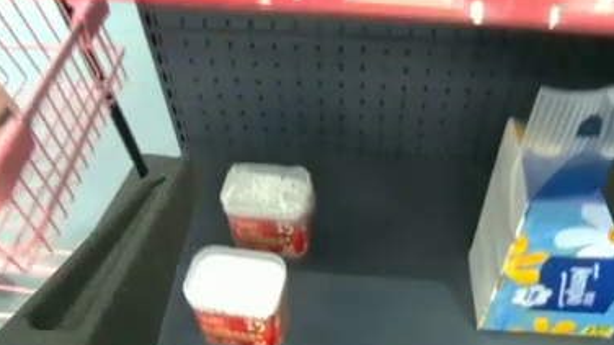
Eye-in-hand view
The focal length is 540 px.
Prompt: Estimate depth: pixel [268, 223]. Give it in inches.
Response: Around 21.8 in.

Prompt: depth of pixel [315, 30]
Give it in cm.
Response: Roughly 58.3 cm.

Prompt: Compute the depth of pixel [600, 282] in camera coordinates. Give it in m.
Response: Around 0.436 m.

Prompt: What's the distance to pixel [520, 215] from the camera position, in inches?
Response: It's about 15.5 in away.

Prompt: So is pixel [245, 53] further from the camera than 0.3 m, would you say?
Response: Yes

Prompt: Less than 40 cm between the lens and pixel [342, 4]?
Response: Yes

